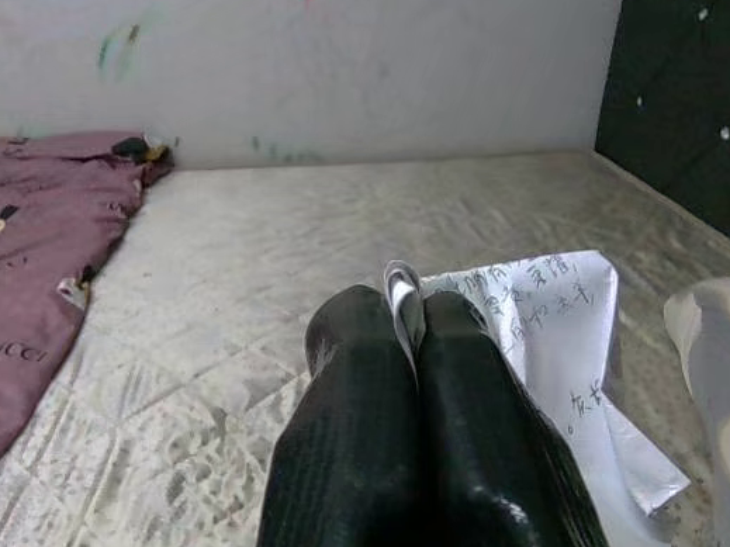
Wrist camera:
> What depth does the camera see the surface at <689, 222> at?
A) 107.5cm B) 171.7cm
A
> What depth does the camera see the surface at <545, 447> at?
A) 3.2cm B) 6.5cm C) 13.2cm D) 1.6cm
B
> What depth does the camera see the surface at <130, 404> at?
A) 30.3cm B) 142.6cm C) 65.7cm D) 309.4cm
C
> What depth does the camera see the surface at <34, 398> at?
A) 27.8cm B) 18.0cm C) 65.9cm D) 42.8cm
C
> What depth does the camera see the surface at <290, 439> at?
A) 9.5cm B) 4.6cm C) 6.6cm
C
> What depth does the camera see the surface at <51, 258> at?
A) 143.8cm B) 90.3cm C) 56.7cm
B
